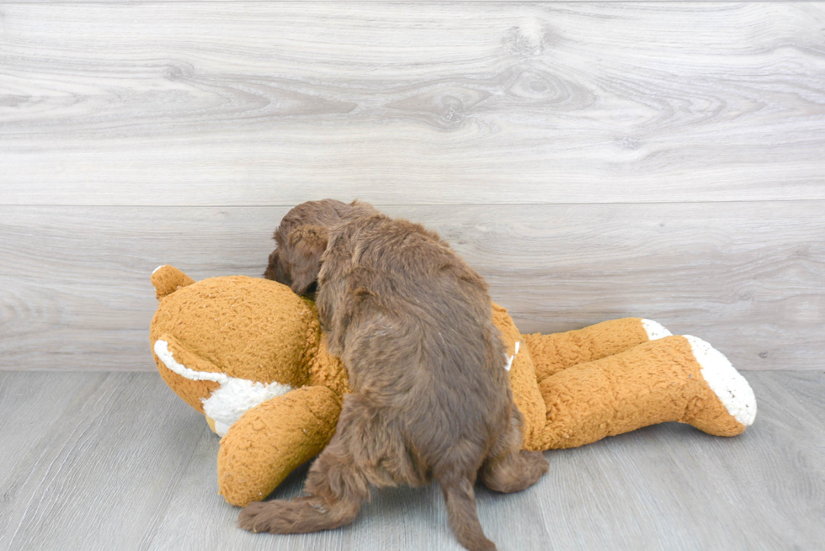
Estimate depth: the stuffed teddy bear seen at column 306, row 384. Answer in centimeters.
110.5 centimeters

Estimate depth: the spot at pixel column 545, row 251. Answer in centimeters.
132.1 centimeters

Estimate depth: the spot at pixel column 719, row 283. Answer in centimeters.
134.2 centimeters

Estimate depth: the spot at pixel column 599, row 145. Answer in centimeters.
127.4 centimeters

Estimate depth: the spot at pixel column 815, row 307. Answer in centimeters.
135.5 centimeters

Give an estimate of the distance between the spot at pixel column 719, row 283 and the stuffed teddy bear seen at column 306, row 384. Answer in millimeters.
707 millimeters

